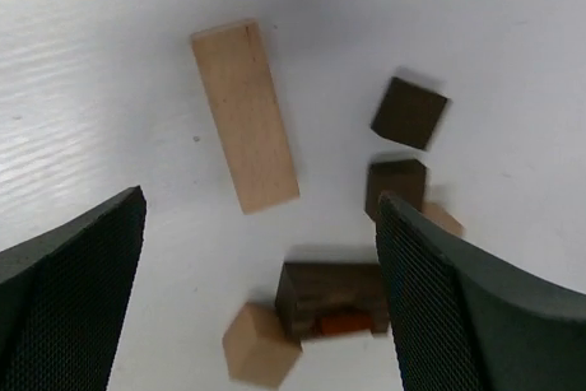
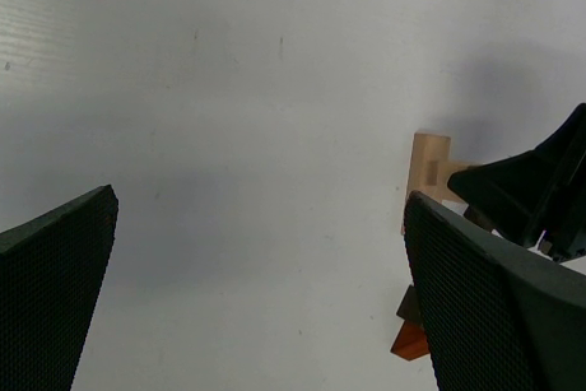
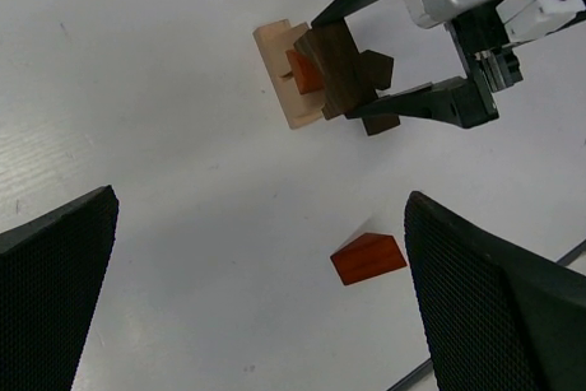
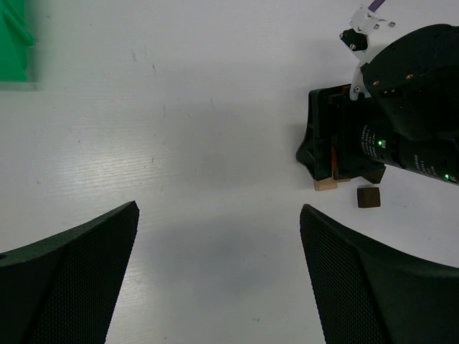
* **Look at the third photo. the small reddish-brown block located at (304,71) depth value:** 0.37 m
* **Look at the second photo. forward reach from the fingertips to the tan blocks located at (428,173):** 0.16 m
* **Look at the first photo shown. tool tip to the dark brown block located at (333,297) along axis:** 0.02 m
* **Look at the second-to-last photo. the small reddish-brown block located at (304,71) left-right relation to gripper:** right
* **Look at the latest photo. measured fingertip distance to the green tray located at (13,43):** 0.31 m
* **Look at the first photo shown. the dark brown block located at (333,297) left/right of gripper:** right
